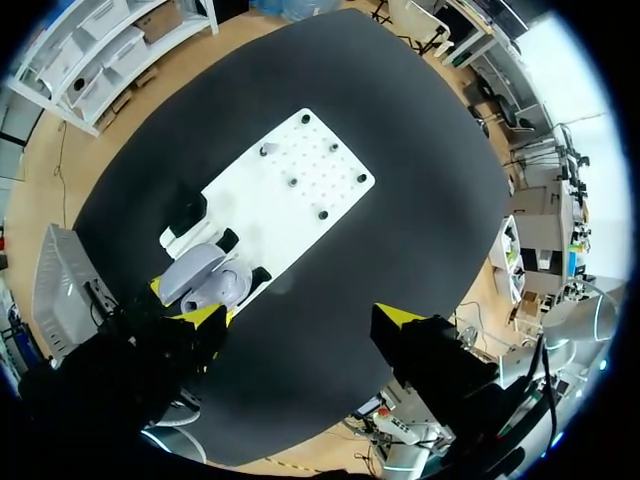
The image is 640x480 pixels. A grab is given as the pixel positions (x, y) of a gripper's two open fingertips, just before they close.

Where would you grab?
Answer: [[246, 144], [291, 159]]

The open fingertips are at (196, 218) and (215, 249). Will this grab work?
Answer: No

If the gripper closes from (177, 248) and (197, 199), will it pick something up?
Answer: No

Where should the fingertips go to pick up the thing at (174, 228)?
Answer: [[183, 203], [204, 230]]

